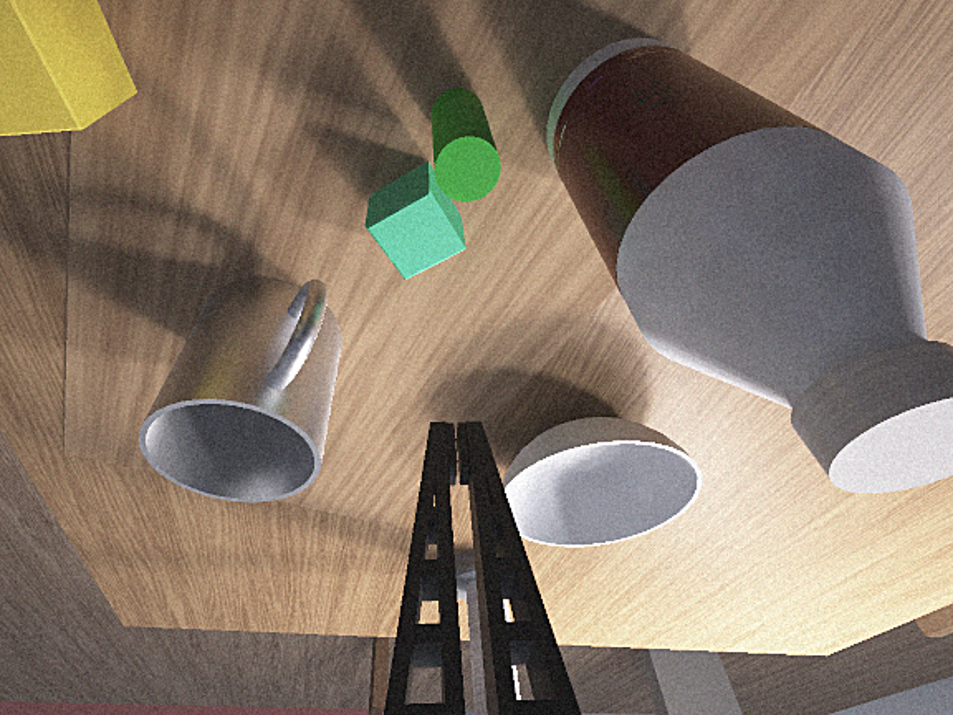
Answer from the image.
(1) How far are you from the cylinder? Measure from the fingertips. In millimeters, please. Leave out the unit.
Solution: 98
(2) Measured only along the gripper's pointing direction, how far away from the fingertips is the block at (414, 222)? In millimeters, please. Leave out the unit.
Solution: 111
(3) What is the depth gap between the gripper fingertips and the mug, along the approach direction only? In millimeters, please. Leave out the unit.
Solution: 67
(4) Lateral shift needed to align the end effector with the bowl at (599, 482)? In millimeters, please.
Solution: right 138
(5) How distant is the bottle from the gripper fingertips? In millimeters, please. Leave out the unit.
Solution: 84
(6) Identify whether the block at (414, 222) is left or right of the gripper in the image.
Solution: left
